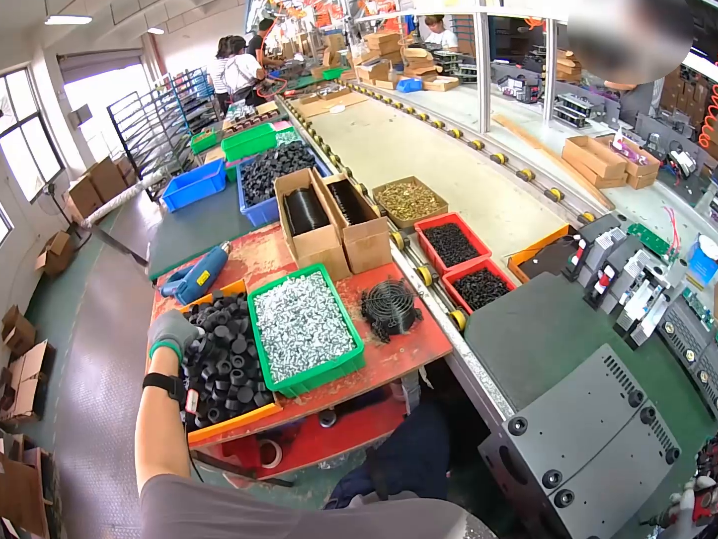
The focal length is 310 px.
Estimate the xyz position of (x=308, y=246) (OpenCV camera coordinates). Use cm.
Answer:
(-10.7, -4.9, 63.6)

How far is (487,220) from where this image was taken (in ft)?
2.815

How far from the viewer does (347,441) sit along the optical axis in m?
0.824

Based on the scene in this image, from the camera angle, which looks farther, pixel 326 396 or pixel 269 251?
pixel 269 251

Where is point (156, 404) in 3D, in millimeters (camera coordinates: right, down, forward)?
(-266, 176, 305)

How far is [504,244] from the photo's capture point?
77.7 centimetres

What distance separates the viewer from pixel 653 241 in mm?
458

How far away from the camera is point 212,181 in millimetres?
1093

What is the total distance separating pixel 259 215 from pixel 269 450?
0.718 metres

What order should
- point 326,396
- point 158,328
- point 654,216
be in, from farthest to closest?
point 654,216 > point 326,396 > point 158,328

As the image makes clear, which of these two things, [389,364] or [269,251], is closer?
[389,364]

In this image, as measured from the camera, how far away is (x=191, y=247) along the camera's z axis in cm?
93.6

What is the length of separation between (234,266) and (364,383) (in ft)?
1.682

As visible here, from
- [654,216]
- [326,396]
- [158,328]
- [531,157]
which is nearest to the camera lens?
[158,328]

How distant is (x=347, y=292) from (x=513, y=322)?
1.157 ft

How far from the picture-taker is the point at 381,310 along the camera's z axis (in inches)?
21.67

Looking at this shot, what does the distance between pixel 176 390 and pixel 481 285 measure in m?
0.616

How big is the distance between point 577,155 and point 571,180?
0.095m

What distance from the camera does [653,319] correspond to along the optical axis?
373 mm

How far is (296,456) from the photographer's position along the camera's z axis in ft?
2.635

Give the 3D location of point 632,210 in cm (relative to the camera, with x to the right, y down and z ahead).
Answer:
(86.4, -18.4, 66.0)

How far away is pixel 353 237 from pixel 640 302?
0.620 meters

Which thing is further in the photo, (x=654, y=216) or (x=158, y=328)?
(x=654, y=216)
